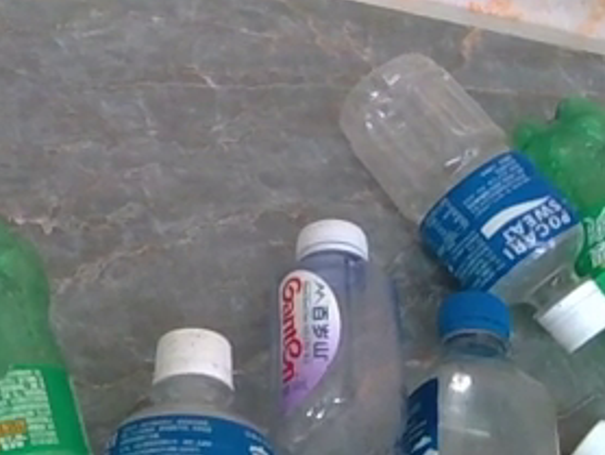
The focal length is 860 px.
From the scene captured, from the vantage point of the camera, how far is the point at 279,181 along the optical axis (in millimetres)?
453

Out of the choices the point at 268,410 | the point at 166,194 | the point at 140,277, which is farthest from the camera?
the point at 166,194

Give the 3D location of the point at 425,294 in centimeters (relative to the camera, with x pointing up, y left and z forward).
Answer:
(-3.3, -5.9, 44.2)

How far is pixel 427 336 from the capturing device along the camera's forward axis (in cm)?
42.8

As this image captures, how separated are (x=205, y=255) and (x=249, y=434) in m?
0.126

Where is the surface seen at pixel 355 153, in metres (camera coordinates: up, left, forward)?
(0.040, -0.027, 0.467)

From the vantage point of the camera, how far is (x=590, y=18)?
2.117 feet

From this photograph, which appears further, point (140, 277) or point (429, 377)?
point (140, 277)

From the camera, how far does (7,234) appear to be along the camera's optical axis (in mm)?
317

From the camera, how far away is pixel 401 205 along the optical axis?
17.82 inches

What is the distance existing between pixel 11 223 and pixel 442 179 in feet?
0.673

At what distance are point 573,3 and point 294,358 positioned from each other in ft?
1.339

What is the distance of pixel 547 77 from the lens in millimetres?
582

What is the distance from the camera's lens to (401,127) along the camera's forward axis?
43.3 centimetres

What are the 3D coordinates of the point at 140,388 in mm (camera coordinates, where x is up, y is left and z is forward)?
(-68, 69, 362)

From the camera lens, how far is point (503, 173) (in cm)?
41.8

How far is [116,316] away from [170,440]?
100mm

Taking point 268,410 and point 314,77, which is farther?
point 314,77

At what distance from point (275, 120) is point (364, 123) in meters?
0.058

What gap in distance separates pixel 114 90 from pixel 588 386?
28.1cm

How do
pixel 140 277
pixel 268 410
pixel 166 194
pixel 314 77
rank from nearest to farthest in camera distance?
pixel 268 410 → pixel 140 277 → pixel 166 194 → pixel 314 77

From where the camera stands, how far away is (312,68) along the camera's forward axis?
513 mm

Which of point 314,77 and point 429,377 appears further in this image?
point 314,77
